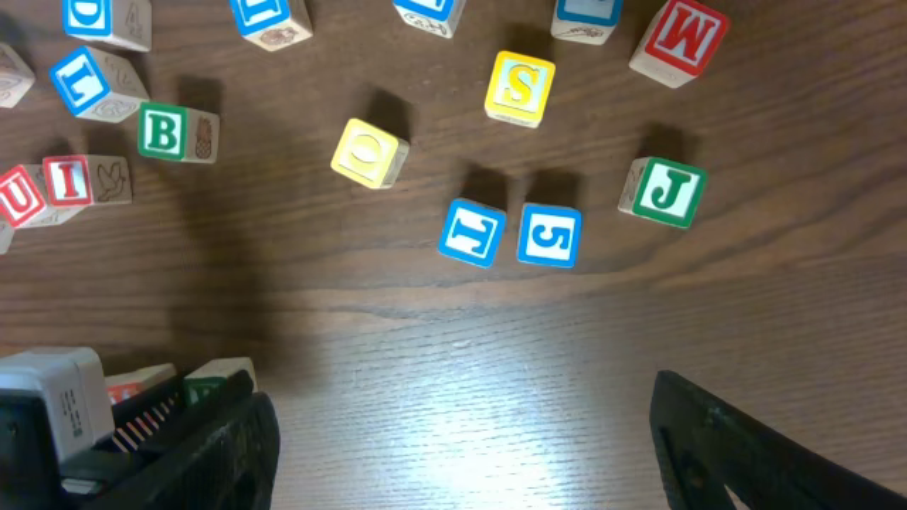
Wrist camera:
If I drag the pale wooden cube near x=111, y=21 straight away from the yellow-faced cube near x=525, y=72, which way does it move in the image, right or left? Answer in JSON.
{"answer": "left"}

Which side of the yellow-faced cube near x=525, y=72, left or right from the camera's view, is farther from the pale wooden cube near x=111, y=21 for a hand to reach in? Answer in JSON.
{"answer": "right"}

